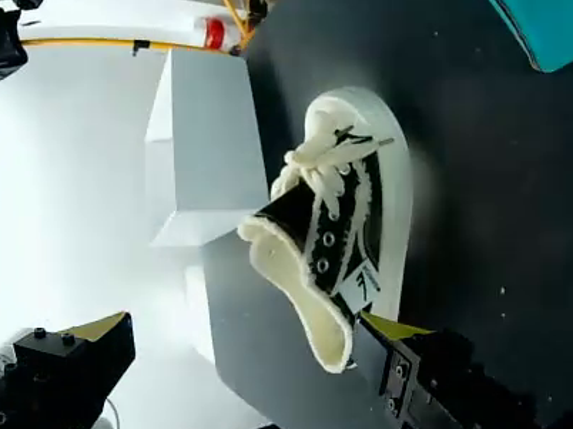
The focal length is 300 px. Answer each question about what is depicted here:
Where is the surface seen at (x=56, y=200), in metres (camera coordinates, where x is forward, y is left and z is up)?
(1.276, 1.231, 0.078)

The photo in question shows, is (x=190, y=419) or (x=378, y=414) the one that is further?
(x=190, y=419)

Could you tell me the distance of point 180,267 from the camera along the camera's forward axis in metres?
1.595

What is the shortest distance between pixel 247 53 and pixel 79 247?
1394mm

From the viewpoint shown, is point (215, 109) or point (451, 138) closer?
point (451, 138)

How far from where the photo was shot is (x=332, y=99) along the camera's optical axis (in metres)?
0.240

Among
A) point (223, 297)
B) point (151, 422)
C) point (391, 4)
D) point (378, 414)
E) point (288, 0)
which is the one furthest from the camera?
point (151, 422)

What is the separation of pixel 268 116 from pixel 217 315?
1.561 feet

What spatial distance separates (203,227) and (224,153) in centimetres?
14.3

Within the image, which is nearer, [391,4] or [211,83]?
[391,4]

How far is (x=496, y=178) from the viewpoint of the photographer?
170mm

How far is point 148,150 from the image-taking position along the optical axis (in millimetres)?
721

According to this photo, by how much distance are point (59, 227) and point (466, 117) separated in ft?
5.651

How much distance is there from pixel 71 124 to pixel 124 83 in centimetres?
42.6

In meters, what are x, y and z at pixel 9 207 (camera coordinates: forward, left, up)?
(1.112, 1.484, 0.038)

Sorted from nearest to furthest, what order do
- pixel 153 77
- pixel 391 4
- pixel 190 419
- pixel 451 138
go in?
1. pixel 451 138
2. pixel 391 4
3. pixel 190 419
4. pixel 153 77

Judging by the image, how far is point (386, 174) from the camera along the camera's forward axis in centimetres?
22.0

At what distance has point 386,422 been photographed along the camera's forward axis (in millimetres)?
241

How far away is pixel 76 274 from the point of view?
1280mm

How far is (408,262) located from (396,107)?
134 millimetres

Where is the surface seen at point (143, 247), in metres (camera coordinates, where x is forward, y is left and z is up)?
(1.504, 0.776, -0.181)

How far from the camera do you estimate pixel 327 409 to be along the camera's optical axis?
0.325 meters

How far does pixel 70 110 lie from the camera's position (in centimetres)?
135.8
